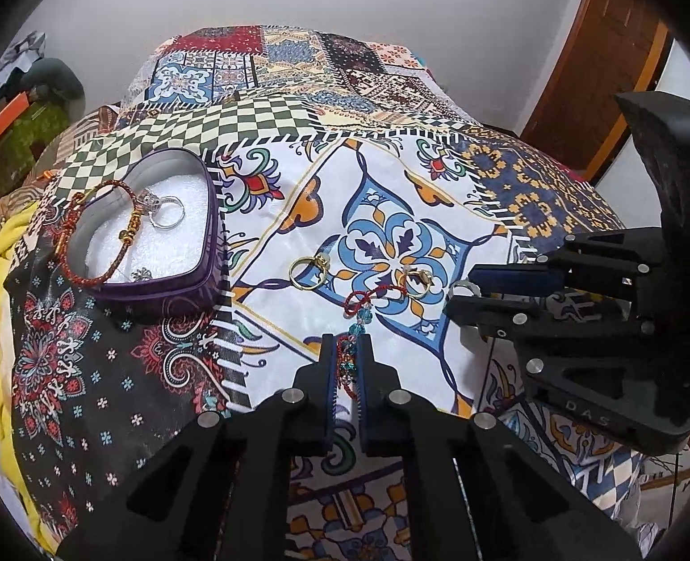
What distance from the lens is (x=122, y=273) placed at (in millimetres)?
99

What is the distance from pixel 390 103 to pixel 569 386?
515 mm

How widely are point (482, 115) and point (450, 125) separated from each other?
187.4cm

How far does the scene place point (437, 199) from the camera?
183mm

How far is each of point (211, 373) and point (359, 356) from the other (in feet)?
0.224

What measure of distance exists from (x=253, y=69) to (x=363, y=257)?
1.699 ft

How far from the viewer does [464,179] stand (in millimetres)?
197

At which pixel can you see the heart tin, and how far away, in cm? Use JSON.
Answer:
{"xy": [168, 295], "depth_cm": 10.2}

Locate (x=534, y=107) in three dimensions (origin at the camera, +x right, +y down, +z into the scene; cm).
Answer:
(146.2, -132.2, 142.2)

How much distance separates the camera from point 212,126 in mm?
171

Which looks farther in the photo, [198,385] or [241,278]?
[241,278]

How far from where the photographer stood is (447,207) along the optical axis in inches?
7.24

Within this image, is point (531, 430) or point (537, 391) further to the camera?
point (531, 430)

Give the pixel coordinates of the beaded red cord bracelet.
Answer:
(353, 326)

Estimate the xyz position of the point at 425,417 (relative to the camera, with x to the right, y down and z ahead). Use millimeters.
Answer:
(23, 40, 70)

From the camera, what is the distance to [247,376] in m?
0.113

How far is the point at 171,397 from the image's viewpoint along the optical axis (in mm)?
99

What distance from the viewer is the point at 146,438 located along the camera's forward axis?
8.2 cm

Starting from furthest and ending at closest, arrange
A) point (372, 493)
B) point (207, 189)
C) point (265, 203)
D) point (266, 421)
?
point (265, 203), point (207, 189), point (372, 493), point (266, 421)
